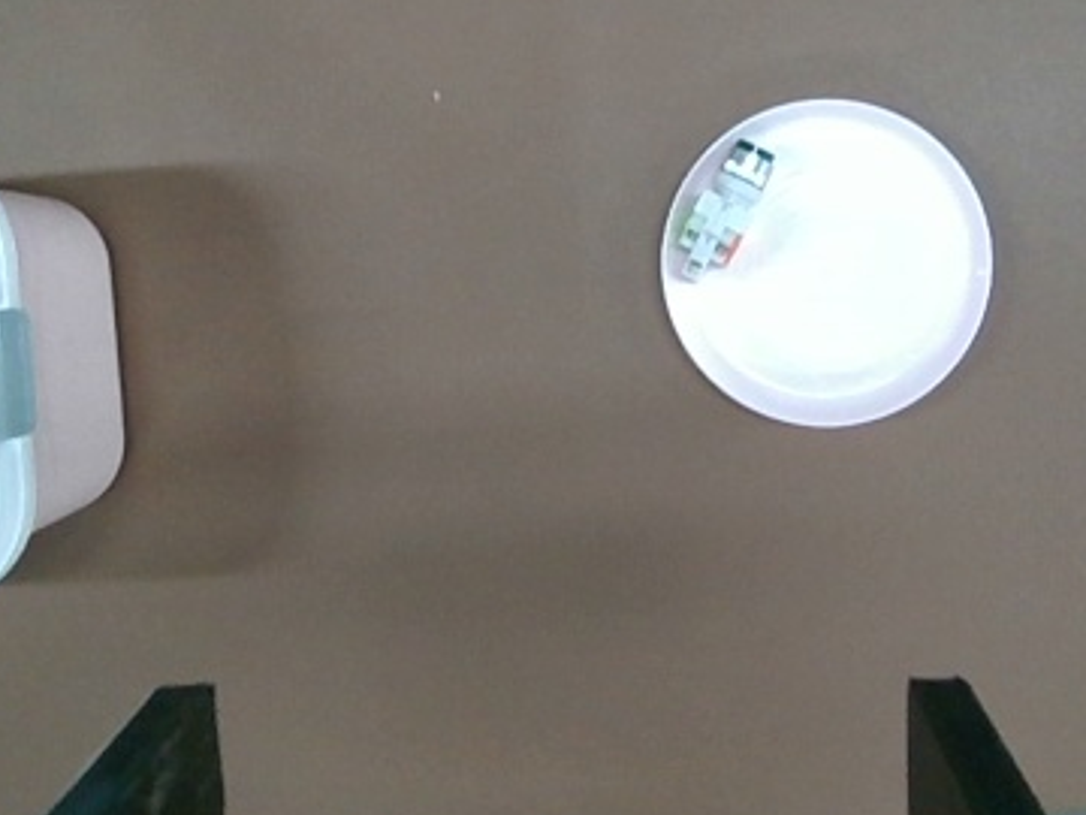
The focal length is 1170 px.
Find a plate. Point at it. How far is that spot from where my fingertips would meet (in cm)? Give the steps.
Where the fingertips would meet: pixel (563, 704), depth ≈ 16.4 cm
Plate: pixel (846, 306), depth ≈ 67.1 cm
Ahead = object depth - fingertip depth = 67.1 - 16.4 = 50.7 cm
Right of the fingertips ≈ 12.9 cm
Down from the fingertips ≈ -4.4 cm
Total distance = sqrt(ahead^2 + right^2 + down^2) = sqrt(50.7^2 + 12.9^2 + (-4.4)^2) = 52.5 cm
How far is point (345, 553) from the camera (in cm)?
72.0
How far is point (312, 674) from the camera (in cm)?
72.5
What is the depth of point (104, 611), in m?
0.743
